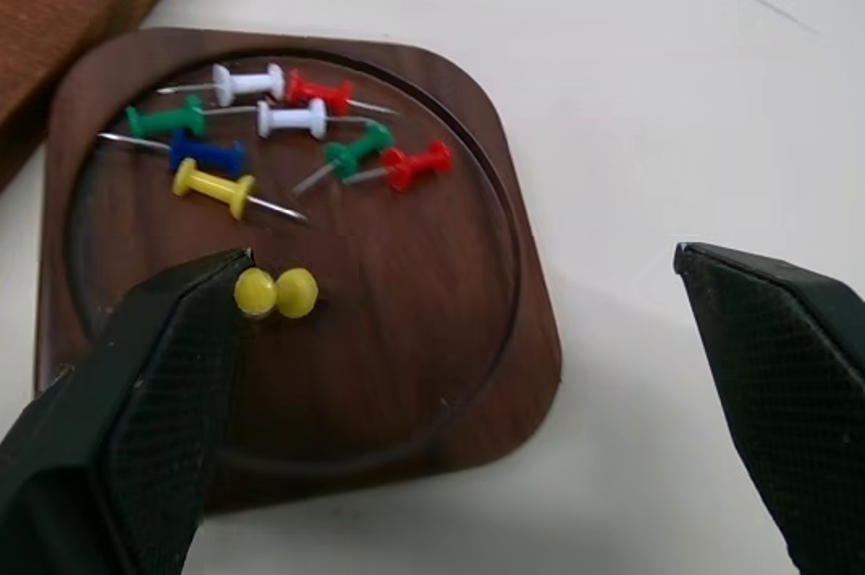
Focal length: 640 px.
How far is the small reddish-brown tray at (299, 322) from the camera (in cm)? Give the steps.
Physical size ≈ 9.4 cm
Opposite edges: (290, 497), (316, 39)
Size in pixels = √((316 - 290)² + (497 - 39)²) = 459 px
Distance = focal length · physical size / size in pixels = 640 · 9.4 / 459 = 13.1 cm
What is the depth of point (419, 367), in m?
0.121
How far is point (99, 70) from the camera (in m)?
0.120
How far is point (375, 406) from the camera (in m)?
0.115
